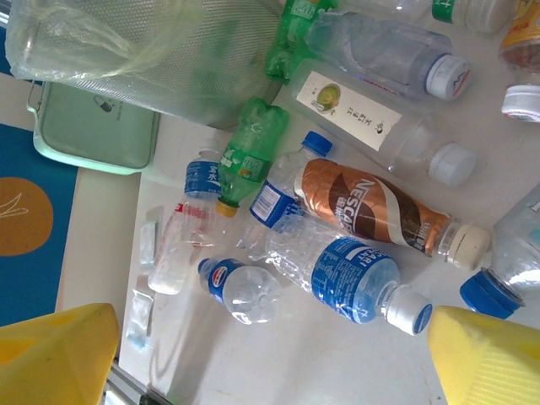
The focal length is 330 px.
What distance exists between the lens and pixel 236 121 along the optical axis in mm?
491

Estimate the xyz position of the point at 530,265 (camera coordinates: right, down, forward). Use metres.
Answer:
(0.150, 0.036, 0.188)

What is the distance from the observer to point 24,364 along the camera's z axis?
62mm

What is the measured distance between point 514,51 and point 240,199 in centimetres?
32.0

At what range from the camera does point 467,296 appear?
21.8 centimetres

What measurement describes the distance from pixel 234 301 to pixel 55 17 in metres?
0.319

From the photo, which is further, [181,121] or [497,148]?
[181,121]

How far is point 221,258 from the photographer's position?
455 millimetres

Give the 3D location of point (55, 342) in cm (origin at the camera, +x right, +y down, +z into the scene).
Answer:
(-4.5, 3.0, 6.9)

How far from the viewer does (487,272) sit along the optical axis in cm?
21.5

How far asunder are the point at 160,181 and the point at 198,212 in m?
0.275

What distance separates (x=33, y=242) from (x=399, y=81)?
0.758 meters

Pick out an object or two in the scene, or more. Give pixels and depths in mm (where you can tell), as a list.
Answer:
- brown Nescafe bottle (371,207): 269 mm
- crushed clear bottle (346,273)

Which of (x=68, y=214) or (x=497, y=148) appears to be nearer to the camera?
(x=497, y=148)

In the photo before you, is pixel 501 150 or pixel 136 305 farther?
pixel 136 305

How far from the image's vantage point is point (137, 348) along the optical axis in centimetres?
65.5

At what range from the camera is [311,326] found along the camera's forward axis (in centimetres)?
35.5

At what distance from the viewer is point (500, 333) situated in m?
0.073
